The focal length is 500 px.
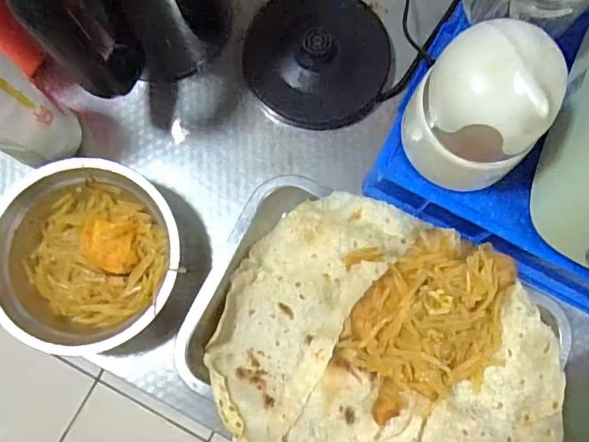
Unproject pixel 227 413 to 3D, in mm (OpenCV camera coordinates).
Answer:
(-56, 161, 415)

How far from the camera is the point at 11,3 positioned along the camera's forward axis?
1.043ft

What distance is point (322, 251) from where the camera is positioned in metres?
0.472

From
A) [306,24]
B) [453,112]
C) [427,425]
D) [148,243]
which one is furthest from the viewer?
[306,24]

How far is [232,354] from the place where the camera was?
0.451 meters

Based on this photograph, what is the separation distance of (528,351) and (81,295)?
16.14 inches

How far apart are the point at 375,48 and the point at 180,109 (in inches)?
8.04

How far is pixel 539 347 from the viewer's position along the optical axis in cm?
42.9

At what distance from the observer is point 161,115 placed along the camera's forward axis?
51.3 cm

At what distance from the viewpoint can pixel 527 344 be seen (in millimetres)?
434

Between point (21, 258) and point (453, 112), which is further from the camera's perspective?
point (21, 258)

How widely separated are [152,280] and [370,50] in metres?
0.306

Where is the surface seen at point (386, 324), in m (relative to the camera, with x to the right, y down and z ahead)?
(0.077, 0.087, 0.410)

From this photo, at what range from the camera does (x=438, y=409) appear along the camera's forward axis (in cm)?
41.2

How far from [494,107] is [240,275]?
0.260 meters

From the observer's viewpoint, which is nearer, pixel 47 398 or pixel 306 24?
pixel 306 24

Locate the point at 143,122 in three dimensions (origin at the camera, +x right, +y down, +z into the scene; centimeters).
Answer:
(-15.1, -9.8, 51.4)

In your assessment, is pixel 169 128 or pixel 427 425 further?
pixel 169 128

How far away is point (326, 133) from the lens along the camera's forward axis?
0.506m

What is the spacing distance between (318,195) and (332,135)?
0.274 feet

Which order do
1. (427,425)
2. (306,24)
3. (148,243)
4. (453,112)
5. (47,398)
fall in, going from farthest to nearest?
(47,398), (306,24), (148,243), (427,425), (453,112)

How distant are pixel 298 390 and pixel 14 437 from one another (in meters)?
1.108

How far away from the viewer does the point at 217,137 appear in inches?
20.09
